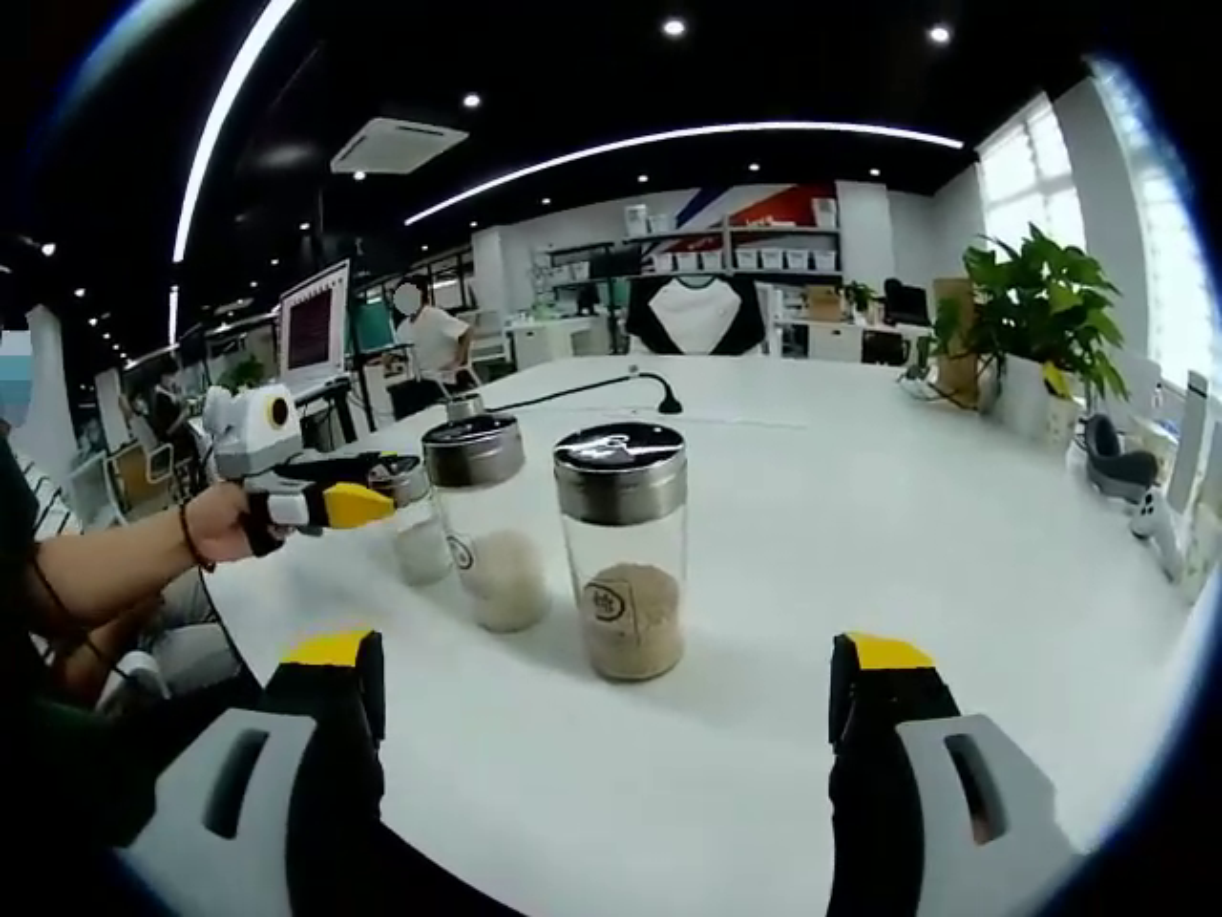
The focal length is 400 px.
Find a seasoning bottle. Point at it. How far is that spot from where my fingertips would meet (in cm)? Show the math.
Where the fingertips would meet: at (641, 620), depth ≈ 12.8 cm
Seasoning bottle: at (621, 472), depth ≈ 13.8 cm
Forward = object depth − fingertip depth = 13.8 − 12.8 = 1.0 cm
Right of the fingertips ≈ -0.7 cm
Down from the fingertips ≈ -5.0 cm
Total distance = √(forward² + right² + down²) = √(1.0² + (-0.7)² + (-5.0)²) = 5.1 cm
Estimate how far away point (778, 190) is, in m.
4.01
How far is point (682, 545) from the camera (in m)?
0.16
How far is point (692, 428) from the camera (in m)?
0.54
